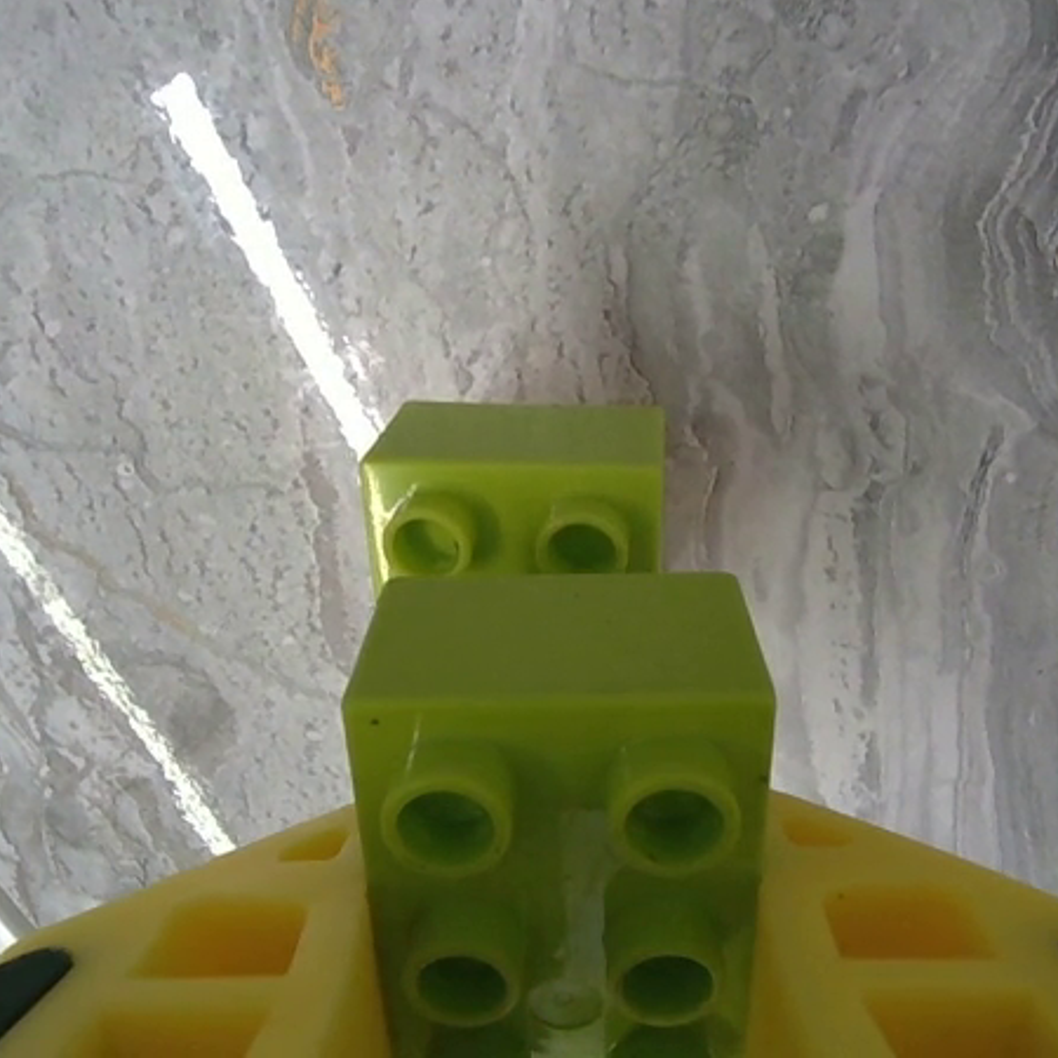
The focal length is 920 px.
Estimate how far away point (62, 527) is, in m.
0.175
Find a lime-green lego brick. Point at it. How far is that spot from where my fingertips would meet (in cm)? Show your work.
Where the fingertips would meet: at (561, 842), depth ≈ 9.3 cm
Lime-green lego brick: at (560, 734), depth ≈ 6.7 cm
Forward = object depth - fingertip depth = 6.7 - 9.3 = -2.6 cm
Right of the fingertips ≈ 0.0 cm
Down from the fingertips ≈ -1.8 cm
Straight-line distance = √(forward² + right² + down²) = √((-2.6)² + 0.0² + (-1.8)²) = 3.2 cm
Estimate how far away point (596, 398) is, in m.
0.151
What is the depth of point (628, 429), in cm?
10.8
